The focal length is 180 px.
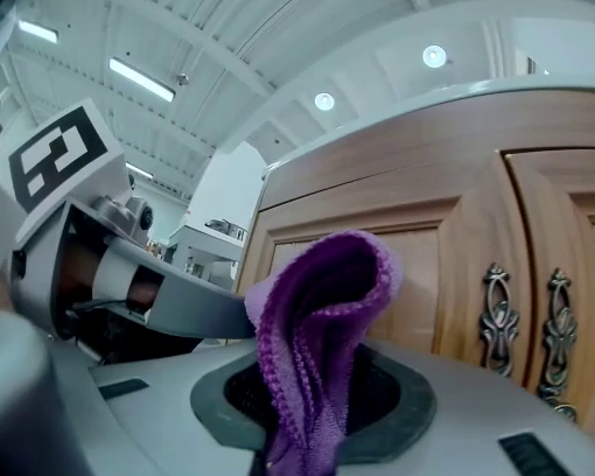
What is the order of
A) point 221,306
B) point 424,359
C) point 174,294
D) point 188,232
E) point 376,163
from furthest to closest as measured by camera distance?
point 188,232
point 376,163
point 221,306
point 174,294
point 424,359

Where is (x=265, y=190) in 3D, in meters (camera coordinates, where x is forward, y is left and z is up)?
(0.273, 0.051, 0.074)

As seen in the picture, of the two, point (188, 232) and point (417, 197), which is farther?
point (188, 232)

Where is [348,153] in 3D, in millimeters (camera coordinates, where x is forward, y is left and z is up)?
(170, -51, 89)

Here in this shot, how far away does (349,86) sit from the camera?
10.624 ft

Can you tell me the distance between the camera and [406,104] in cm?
13.7

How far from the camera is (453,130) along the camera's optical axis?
0.097 metres

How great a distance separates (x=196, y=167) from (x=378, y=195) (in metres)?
4.688

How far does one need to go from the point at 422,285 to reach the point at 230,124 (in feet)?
11.065

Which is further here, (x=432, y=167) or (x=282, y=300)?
(x=432, y=167)

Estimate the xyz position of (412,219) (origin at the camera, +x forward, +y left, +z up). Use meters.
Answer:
(0.106, -0.078, 0.013)

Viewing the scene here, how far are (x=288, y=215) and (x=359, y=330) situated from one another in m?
0.155

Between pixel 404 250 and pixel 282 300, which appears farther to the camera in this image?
pixel 404 250

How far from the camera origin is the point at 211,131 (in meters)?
2.759

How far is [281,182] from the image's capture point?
0.804ft

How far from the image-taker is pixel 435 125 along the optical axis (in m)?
0.109

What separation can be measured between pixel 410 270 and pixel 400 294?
0.017 m

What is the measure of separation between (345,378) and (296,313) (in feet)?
0.141

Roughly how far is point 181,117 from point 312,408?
374.7cm

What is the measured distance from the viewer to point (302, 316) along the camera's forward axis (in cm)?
7.4

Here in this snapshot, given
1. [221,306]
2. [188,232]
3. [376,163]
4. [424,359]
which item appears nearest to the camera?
[424,359]

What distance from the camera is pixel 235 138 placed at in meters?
2.674

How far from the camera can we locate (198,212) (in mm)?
2877
